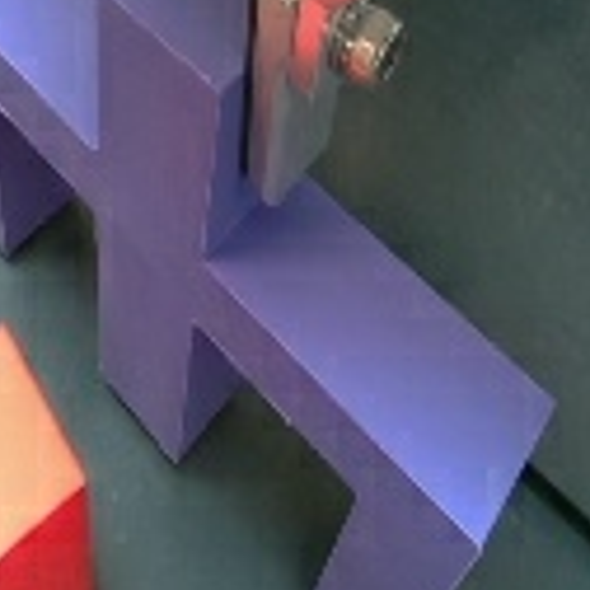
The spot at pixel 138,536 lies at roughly 7.6 in from the camera.
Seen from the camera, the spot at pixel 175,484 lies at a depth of 8.0 in.
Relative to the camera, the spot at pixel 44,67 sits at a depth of 6.4 in.
